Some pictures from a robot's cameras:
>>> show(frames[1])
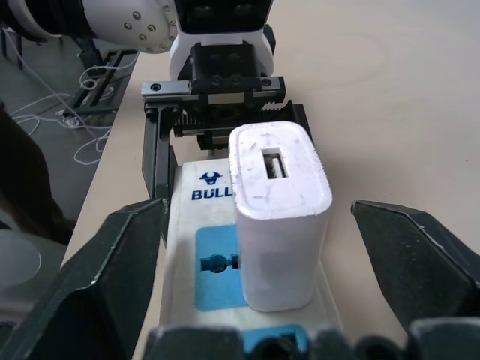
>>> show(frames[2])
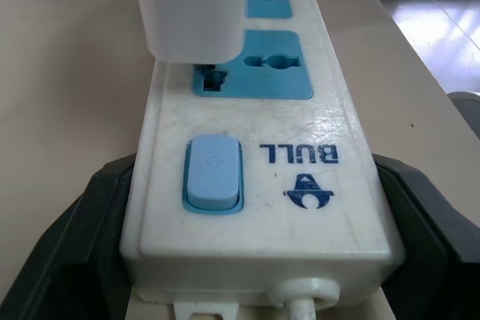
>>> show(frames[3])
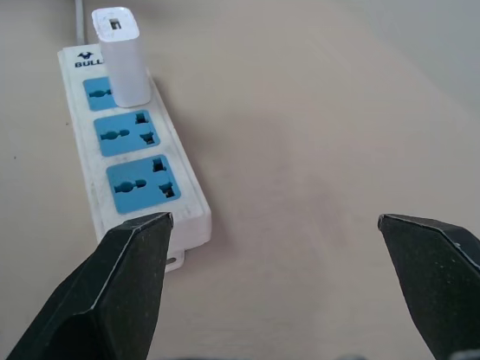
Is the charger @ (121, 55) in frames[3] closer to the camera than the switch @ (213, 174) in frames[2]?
no
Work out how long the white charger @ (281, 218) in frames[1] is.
64 millimetres
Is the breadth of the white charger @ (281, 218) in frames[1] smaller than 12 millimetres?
no
